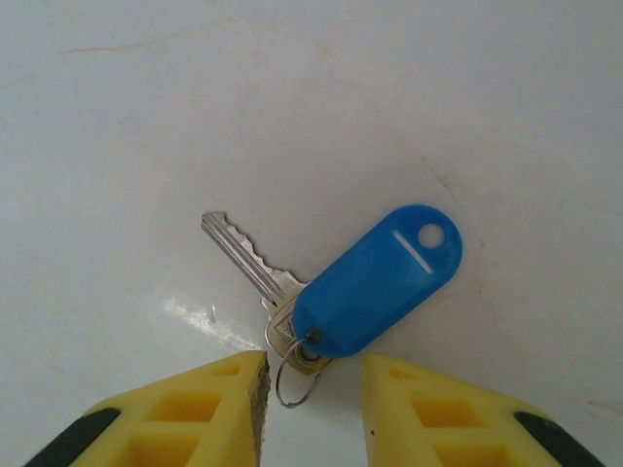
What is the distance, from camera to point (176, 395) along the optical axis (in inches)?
2.80

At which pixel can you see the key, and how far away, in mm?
(245, 254), 107 mm

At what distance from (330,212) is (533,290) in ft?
0.174

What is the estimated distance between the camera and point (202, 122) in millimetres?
106

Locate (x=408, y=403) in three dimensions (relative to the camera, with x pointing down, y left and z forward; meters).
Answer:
(0.030, -0.018, 0.068)

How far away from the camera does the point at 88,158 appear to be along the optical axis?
0.381 ft

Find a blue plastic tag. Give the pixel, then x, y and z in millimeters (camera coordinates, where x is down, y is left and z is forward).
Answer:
(380, 280), at (12, -17, 93)

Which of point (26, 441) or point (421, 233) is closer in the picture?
point (421, 233)

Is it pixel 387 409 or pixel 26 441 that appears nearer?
pixel 387 409

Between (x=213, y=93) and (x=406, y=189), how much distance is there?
0.192 feet

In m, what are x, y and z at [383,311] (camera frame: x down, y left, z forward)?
(0.019, -0.018, 0.094)

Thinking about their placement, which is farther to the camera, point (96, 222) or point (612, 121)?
point (96, 222)

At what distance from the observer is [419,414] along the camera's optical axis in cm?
7.2

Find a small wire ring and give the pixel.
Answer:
(295, 384)

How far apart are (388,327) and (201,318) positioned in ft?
0.178

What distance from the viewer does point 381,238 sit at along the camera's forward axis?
9.4 centimetres

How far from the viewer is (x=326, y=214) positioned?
0.331 feet

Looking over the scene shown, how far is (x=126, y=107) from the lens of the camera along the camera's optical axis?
0.112 m

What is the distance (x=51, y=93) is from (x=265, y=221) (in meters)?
0.080

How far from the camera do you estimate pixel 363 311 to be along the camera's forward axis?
0.094m
